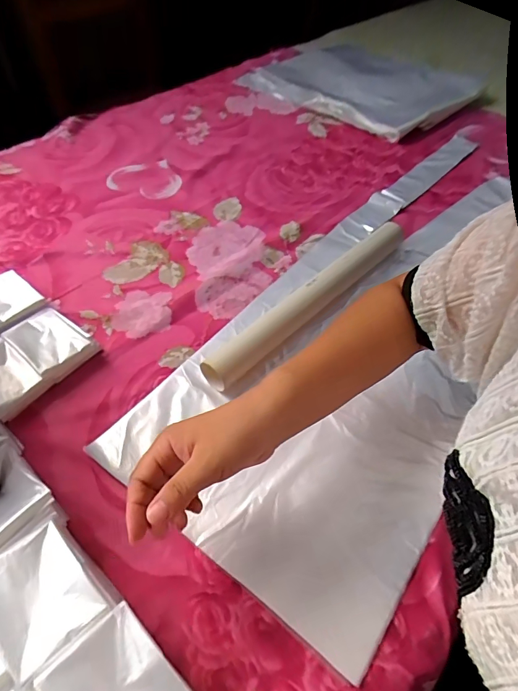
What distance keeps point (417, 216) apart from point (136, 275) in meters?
0.460

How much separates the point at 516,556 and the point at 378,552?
0.148 m

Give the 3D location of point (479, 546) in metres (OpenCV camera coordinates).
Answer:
(0.142, 0.129, 0.270)

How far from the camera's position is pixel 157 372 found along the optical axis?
19.00 inches

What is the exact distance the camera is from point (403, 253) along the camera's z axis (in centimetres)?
62.3

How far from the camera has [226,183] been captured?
2.374 feet

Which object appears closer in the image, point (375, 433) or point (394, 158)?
point (375, 433)

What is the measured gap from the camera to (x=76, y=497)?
391 mm

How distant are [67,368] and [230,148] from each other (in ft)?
1.740

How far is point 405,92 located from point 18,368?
35.31 inches

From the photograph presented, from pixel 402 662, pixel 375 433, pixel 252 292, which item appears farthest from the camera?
pixel 252 292

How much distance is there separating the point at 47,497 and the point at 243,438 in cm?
17.3

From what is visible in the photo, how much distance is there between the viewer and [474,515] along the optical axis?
0.920 feet

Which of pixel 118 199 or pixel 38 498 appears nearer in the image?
pixel 38 498

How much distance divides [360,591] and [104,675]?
0.200 meters

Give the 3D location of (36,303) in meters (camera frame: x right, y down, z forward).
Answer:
(-0.268, -0.051, 0.508)

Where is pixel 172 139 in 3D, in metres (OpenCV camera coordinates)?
(-0.163, -0.387, 0.789)

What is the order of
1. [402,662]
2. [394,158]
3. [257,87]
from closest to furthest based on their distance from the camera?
1. [402,662]
2. [394,158]
3. [257,87]

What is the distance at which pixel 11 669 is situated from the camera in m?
0.265

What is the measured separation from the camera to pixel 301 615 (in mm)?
338

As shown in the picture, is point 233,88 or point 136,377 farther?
point 233,88

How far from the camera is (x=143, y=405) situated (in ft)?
1.478

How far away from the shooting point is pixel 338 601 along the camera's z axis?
13.58 inches
